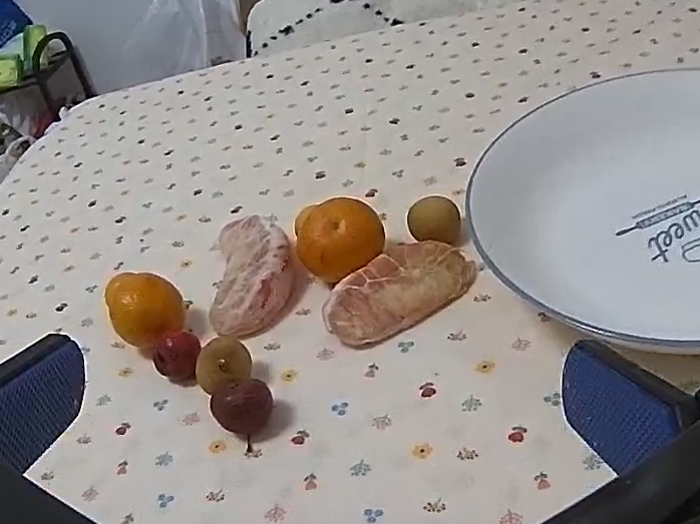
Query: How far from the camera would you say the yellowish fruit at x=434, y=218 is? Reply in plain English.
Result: From where the picture was taken, the yellowish fruit at x=434, y=218 is about 37.2 centimetres away.
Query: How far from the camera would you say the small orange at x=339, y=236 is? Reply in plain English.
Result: From where the picture was taken, the small orange at x=339, y=236 is about 35.9 centimetres away.
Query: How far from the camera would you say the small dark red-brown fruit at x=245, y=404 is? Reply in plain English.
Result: From where the picture was taken, the small dark red-brown fruit at x=245, y=404 is about 29.9 centimetres away.
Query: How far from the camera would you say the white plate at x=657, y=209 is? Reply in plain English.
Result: From where the picture was taken, the white plate at x=657, y=209 is about 34.4 centimetres away.
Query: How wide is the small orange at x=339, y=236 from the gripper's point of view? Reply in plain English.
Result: The small orange at x=339, y=236 is roughly 4.4 centimetres across.
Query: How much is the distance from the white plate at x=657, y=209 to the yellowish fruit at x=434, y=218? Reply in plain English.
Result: Measured in 3D, the distance from the white plate at x=657, y=209 to the yellowish fruit at x=434, y=218 is 11.3 centimetres.
